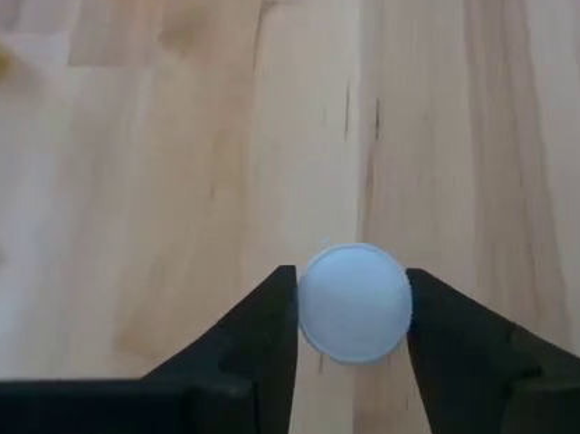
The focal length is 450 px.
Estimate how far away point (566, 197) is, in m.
0.17
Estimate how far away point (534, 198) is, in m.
0.17
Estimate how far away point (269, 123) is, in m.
0.19
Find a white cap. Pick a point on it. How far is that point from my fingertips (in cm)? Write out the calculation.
Where the fingertips would meet: at (353, 286), depth ≈ 11.0 cm
White cap: at (354, 300), depth ≈ 9.8 cm
Ahead = object depth − fingertip depth = 9.8 − 11.0 = -1.2 cm
Right of the fingertips ≈ -0.1 cm
Down from the fingertips ≈ 0.1 cm
Total distance = √(ahead² + right² + down²) = √((-1.2)² + (-0.1)² + 0.1²) = 1.2 cm
